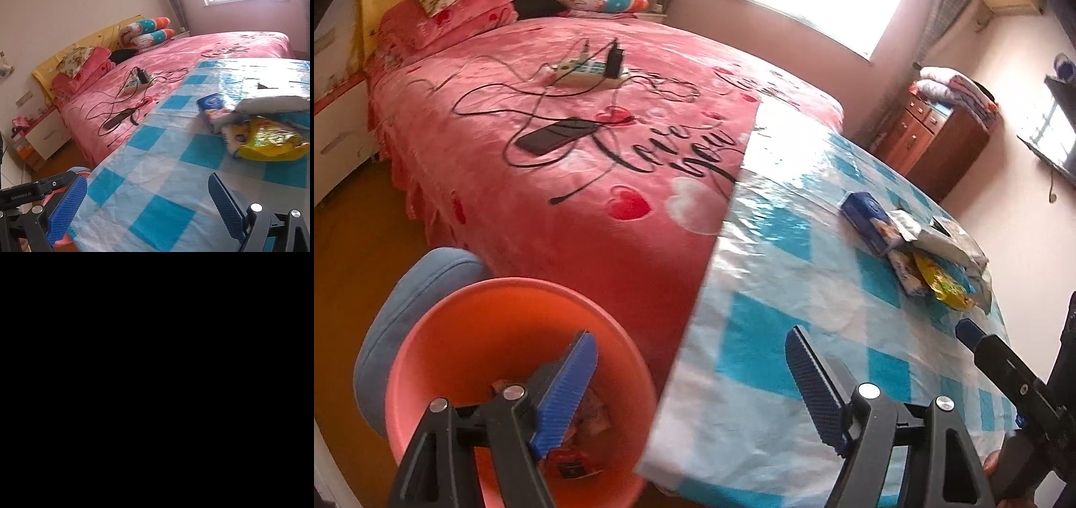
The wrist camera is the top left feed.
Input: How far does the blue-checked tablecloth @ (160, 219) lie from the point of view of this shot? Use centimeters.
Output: Estimated at 14.9 cm.
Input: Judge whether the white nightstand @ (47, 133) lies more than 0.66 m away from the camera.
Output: yes
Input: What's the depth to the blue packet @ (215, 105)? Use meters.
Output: Roughly 0.230 m.
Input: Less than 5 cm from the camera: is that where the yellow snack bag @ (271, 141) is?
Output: no
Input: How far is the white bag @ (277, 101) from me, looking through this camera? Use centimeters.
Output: Depth: 14.5 cm.
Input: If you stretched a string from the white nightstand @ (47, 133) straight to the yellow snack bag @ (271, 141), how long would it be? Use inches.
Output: Around 74.2 in.
